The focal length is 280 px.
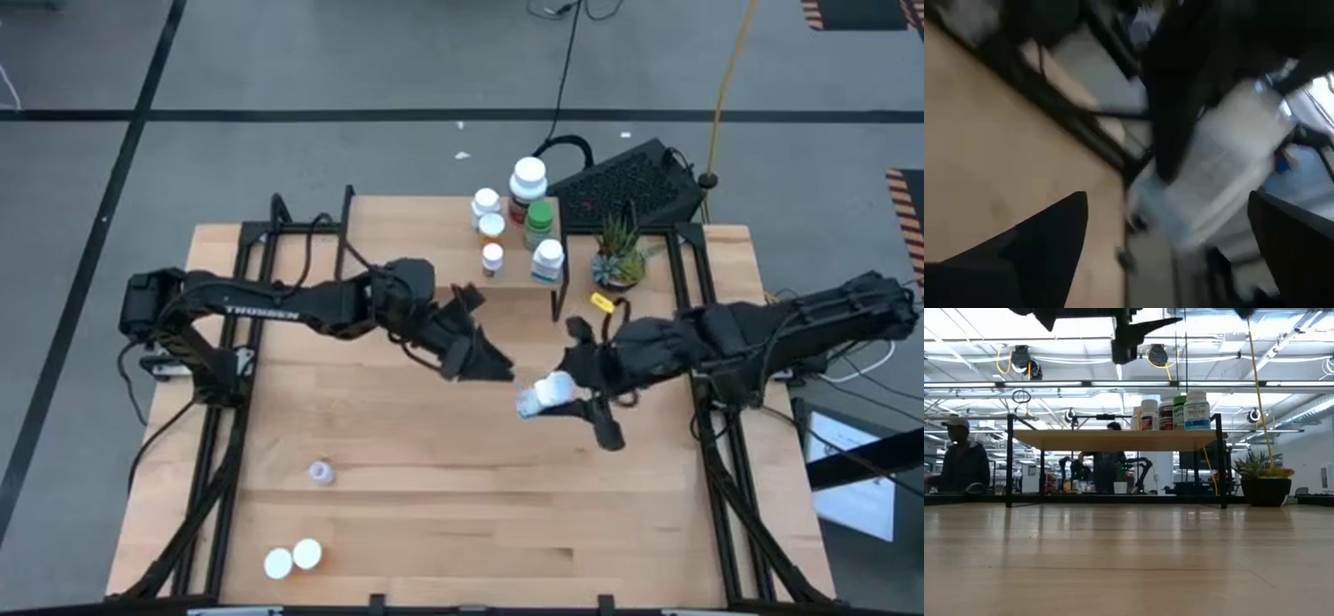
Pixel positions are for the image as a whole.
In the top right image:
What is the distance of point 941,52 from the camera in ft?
1.301

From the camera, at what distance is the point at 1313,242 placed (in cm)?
6.9

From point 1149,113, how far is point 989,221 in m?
0.282

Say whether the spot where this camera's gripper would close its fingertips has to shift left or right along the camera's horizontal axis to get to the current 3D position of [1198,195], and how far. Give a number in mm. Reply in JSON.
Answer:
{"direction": "right", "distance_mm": 24}

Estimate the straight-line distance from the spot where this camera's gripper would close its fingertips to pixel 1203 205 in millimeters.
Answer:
57

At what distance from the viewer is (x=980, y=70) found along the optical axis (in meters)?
0.441

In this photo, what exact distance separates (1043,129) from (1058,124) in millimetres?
48

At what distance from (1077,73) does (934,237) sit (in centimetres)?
49.6

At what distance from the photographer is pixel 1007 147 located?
1.373ft

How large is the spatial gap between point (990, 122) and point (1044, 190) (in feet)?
0.420

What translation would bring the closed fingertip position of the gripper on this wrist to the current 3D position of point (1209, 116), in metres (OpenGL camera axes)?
(0.032, 0.042, -0.054)

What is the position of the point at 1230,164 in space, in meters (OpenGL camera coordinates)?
(0.058, -0.006, -0.154)

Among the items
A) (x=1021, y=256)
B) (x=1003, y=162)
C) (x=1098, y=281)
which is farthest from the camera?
(x=1098, y=281)

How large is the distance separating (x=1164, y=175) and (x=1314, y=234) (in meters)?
0.091

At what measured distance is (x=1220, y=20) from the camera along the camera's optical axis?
134 mm

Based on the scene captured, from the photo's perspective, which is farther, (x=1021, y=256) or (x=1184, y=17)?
(x=1184, y=17)

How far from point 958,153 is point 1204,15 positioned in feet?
1.106

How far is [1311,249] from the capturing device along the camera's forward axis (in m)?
0.069

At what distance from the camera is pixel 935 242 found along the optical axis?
11.38 inches

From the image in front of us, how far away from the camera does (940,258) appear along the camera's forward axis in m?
0.286

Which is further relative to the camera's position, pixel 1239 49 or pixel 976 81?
pixel 976 81

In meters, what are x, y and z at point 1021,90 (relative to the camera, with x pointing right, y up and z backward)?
(-0.189, 0.113, -0.500)

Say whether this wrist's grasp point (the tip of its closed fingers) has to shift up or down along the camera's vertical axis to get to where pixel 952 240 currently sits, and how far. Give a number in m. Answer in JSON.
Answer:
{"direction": "down", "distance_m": 0.072}

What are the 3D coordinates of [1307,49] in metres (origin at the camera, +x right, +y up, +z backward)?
(0.106, 0.062, -0.158)

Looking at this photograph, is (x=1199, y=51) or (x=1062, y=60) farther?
(x=1062, y=60)

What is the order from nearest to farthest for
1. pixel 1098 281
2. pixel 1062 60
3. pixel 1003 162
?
pixel 1003 162
pixel 1098 281
pixel 1062 60

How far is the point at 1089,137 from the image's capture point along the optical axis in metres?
0.594
